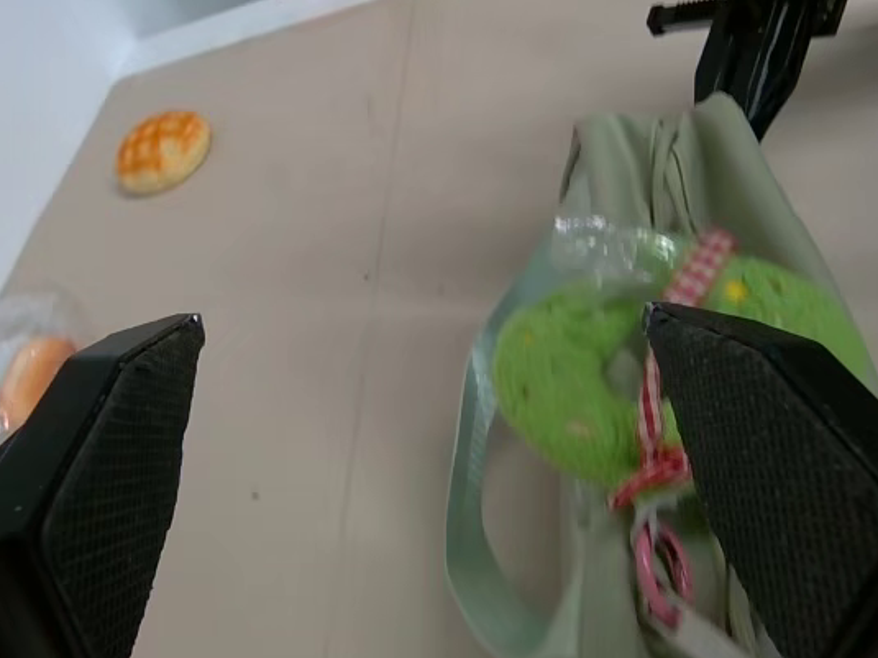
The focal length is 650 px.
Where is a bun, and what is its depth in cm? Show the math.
Location: (164, 148)
Opposite edges: (116, 165), (210, 137)
Apparent size = √((210 - 116)² + (165 - 137)²) = 98 px
Actual size ≈ 9.0 cm
Depth = focal length · actual size / apparent size = 650 · 9.0 / 98 = 59.7 cm
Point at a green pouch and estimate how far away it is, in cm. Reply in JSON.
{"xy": [686, 173], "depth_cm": 23.4}
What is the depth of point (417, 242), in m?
0.44
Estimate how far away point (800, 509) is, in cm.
6.8
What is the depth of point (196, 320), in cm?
10.2
